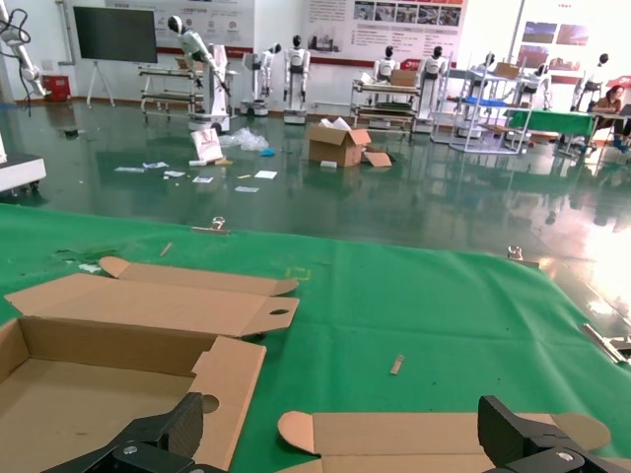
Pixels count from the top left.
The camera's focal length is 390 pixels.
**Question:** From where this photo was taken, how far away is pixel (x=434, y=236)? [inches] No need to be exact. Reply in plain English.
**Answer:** Seen from the camera, pixel (x=434, y=236) lies at a depth of 112 in.

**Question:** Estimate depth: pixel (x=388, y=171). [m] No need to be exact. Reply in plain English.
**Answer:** In camera coordinates, pixel (x=388, y=171) has a depth of 4.21 m.

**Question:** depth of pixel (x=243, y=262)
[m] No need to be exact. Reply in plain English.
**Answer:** The distance from the camera to pixel (x=243, y=262) is 0.65 m.

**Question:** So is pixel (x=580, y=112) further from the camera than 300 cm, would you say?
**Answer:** yes

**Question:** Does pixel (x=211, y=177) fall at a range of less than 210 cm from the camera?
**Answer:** no

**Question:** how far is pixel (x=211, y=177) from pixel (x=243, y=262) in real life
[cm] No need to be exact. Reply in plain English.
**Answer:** The distance separating pixel (x=243, y=262) and pixel (x=211, y=177) is roughly 313 cm.

